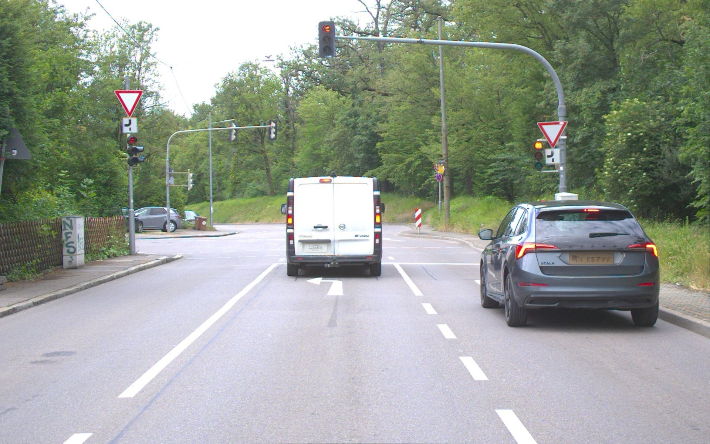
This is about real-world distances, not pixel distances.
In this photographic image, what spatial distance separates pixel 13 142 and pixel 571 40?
34.0m

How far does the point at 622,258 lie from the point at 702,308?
365 cm

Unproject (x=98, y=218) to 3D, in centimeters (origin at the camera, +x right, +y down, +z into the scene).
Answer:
(-653, 2, 3260)

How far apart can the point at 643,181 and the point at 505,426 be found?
100 feet

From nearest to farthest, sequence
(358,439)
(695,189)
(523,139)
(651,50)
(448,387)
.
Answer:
(358,439) → (448,387) → (695,189) → (651,50) → (523,139)

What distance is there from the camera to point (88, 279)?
25.5 metres

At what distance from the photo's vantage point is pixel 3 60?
806 inches

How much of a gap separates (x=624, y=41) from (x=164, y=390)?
35766 mm

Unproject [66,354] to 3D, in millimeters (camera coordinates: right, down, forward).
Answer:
(-2950, 1401, 13074)

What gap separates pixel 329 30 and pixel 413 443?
27.7 meters

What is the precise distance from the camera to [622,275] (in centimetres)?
1366

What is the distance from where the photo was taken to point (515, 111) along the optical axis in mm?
61693

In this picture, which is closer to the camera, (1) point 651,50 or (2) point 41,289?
(2) point 41,289

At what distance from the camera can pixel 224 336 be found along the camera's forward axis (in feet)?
47.0

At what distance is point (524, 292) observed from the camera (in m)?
14.5

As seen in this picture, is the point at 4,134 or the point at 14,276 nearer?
the point at 4,134

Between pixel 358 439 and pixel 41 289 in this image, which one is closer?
pixel 358 439

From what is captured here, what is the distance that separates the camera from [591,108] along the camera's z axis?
42182 millimetres

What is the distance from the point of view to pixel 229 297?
66.0ft

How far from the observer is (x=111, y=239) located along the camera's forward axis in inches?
1237

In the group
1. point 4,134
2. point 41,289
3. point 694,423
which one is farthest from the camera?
point 41,289

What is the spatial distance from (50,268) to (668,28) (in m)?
23.0

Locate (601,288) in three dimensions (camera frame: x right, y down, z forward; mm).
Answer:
(2684, 763, 13653)
